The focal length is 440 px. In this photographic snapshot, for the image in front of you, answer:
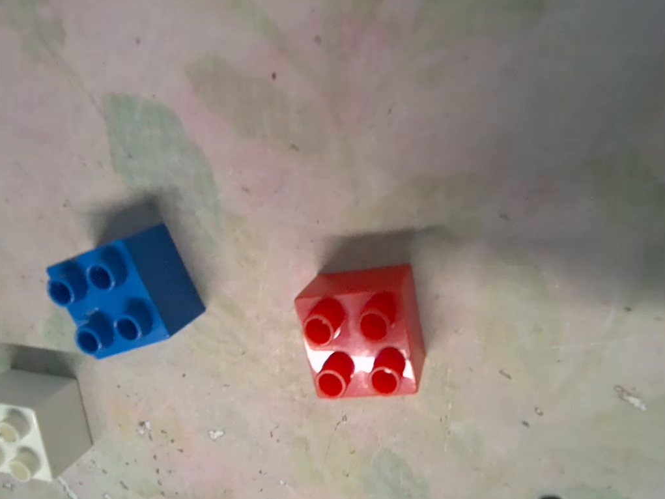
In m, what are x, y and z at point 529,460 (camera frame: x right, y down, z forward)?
(0.068, 0.067, 0.140)

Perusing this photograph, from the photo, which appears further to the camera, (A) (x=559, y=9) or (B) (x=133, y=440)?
(B) (x=133, y=440)

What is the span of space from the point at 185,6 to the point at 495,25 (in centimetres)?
8.8

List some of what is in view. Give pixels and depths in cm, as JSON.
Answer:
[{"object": "red brick", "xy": [360, 330], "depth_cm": 12.0}]

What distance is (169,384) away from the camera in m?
0.179

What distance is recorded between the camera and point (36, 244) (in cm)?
17.9

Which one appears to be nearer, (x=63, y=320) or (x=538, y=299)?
(x=538, y=299)

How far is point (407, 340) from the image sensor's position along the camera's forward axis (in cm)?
12.0

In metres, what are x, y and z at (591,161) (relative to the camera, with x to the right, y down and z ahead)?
(0.071, -0.022, 0.111)

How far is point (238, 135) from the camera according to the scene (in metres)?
0.142

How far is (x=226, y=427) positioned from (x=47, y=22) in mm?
140

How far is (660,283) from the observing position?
113 mm

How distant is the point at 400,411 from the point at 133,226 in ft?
0.361

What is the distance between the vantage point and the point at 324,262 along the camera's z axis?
0.473 feet

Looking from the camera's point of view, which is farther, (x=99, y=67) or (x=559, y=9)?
(x=99, y=67)

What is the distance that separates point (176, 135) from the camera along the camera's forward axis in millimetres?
149

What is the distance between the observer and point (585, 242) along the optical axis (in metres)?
0.117
